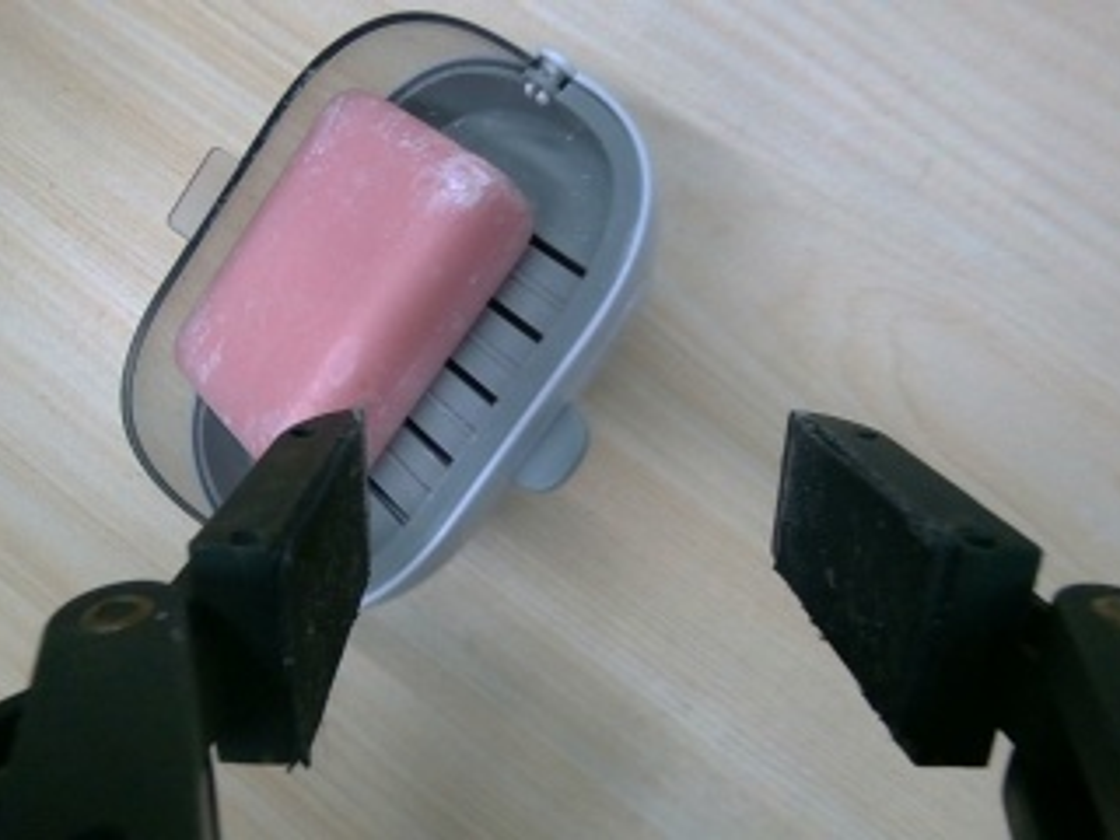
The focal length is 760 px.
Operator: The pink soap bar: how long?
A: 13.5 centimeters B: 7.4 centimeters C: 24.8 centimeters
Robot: B: 7.4 centimeters
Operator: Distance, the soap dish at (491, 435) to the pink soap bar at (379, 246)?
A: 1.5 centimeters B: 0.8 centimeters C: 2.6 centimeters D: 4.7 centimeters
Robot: D: 4.7 centimeters
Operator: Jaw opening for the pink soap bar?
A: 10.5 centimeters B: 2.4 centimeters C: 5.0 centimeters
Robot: C: 5.0 centimeters
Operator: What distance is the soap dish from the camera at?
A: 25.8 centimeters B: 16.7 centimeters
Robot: B: 16.7 centimeters
